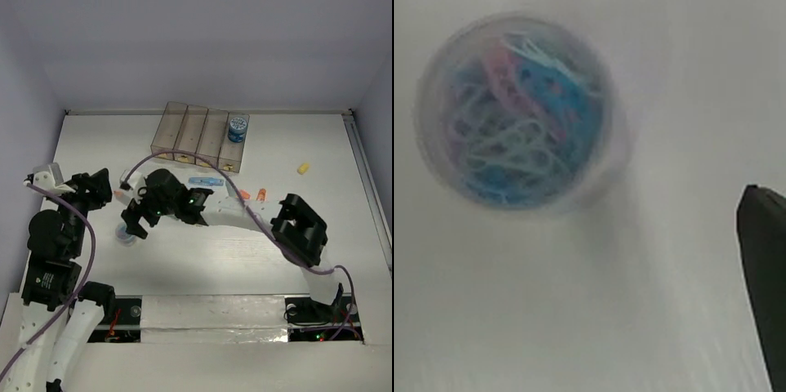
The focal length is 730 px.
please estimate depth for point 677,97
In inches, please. 10in
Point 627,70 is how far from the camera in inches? 10in
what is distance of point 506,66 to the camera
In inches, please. 10in
